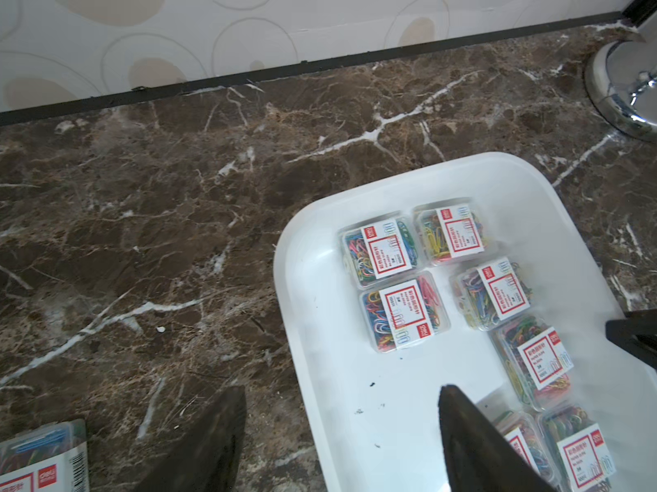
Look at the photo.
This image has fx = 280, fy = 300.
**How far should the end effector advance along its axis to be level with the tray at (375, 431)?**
Around 7.9 centimetres

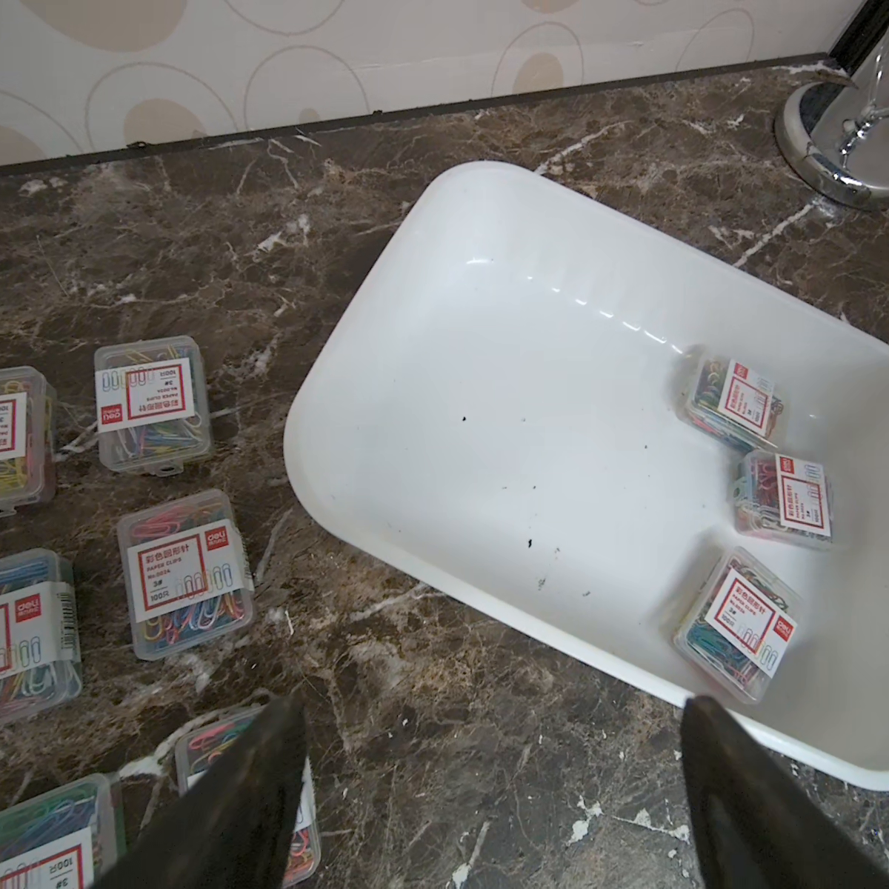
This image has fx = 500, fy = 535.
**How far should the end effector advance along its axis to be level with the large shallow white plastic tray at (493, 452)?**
Around 22.1 centimetres

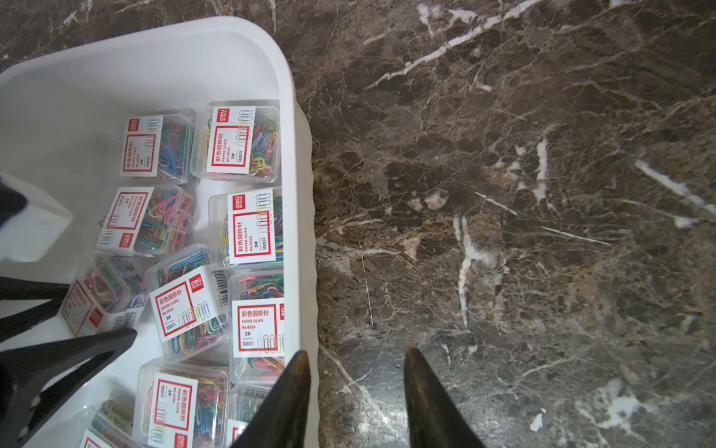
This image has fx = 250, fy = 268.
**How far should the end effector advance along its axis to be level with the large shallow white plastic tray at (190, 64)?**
Around 12.8 centimetres

